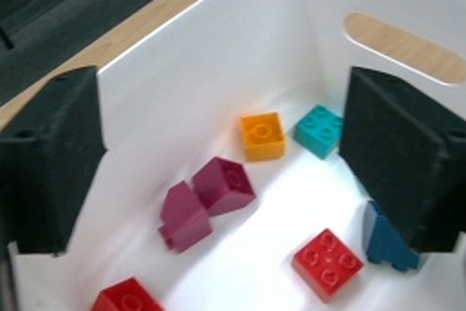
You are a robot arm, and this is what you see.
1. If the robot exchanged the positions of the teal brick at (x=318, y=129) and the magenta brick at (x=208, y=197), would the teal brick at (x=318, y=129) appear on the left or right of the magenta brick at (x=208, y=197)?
left
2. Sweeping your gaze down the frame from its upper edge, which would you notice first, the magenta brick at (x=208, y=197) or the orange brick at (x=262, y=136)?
the orange brick
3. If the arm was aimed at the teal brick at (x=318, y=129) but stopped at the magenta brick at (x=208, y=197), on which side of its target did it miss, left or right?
left
